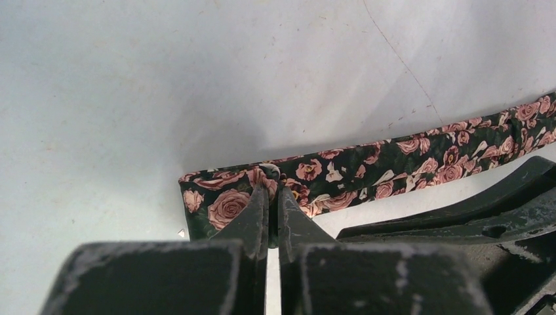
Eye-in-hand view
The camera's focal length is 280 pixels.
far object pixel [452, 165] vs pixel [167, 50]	pixel [452, 165]
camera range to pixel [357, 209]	22cm
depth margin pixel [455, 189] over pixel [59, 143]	17cm
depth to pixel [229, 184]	13cm
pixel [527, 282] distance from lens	12cm
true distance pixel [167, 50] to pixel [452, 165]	25cm
